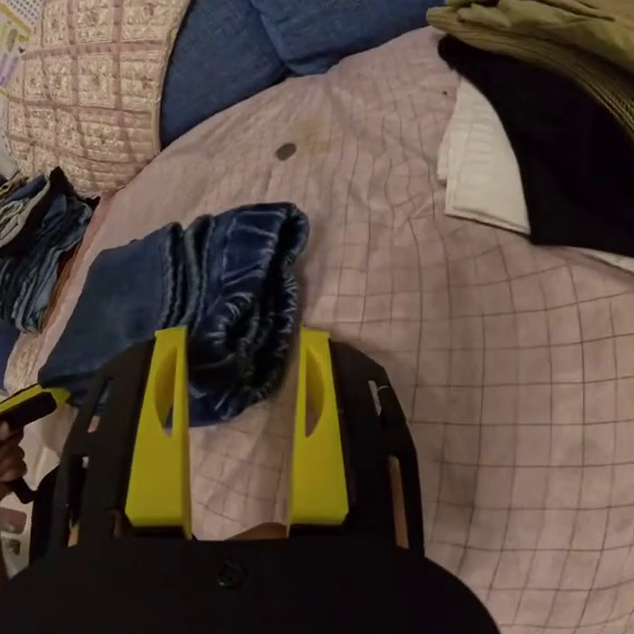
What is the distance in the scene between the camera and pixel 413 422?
0.253m

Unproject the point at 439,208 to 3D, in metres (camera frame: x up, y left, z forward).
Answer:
(0.122, -0.142, 0.335)

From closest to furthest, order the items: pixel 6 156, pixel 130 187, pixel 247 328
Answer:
pixel 247 328, pixel 130 187, pixel 6 156

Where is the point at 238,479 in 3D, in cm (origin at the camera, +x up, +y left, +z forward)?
(-16.8, 7.6, 28.6)

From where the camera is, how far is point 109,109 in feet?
2.709

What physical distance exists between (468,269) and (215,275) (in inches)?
10.05

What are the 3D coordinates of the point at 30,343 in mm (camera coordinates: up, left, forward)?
(-106, 1326, 1035)

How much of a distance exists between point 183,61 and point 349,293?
37.74 inches

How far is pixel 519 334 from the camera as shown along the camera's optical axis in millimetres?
242

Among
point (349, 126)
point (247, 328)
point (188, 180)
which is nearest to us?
point (247, 328)

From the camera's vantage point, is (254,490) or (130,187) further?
(130,187)

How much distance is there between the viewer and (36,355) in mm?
914

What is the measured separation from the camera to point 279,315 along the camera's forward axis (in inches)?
13.28

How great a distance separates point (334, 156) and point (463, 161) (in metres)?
0.242

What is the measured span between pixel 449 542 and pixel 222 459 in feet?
0.783

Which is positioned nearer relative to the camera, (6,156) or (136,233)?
(136,233)

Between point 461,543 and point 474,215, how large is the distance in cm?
29.3

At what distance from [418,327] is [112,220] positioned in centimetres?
122.4

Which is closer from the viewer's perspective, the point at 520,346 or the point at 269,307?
the point at 520,346

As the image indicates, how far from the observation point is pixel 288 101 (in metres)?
0.705

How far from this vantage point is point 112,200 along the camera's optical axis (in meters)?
1.162

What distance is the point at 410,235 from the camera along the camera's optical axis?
0.342 metres

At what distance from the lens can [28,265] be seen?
97.3 centimetres
